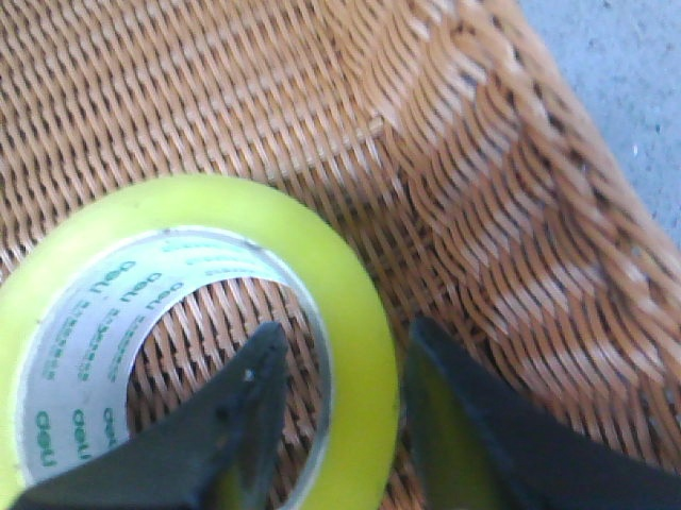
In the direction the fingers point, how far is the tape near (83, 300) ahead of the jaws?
33 millimetres
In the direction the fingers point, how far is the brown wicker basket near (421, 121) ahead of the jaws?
74 millimetres
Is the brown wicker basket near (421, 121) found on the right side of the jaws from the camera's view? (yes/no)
yes
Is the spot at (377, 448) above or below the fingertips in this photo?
below
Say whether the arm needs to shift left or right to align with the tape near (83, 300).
left
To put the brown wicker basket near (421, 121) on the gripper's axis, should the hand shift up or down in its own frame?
up
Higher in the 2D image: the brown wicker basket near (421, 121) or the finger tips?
the brown wicker basket near (421, 121)
